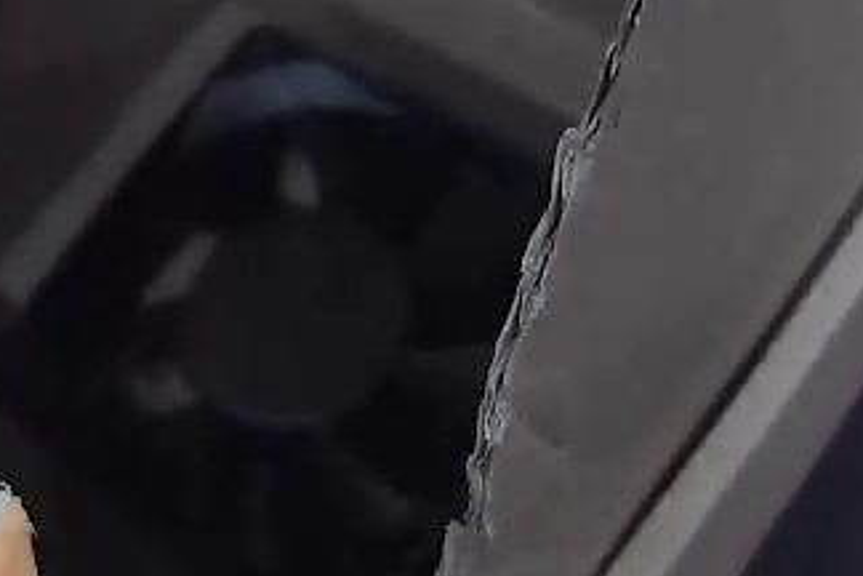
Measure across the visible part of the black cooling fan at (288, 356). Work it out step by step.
True span: about 9.6 cm
Edge pixels: (187, 547), (420, 112)
Span in pixels = sqrt((420 - 187)^2 + (547 - 112)^2) = 493 px
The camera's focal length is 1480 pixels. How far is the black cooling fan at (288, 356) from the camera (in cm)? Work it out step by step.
Distance = focal length * true span / span in pixels = 1480 * 9.6 / 493 = 28.8 cm
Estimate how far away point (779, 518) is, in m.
0.272
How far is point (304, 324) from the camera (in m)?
0.266
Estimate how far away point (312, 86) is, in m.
0.289
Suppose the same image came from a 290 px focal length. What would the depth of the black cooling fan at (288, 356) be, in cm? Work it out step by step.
Distance = focal length * true span / span in pixels = 290 * 9.6 / 493 = 5.6 cm
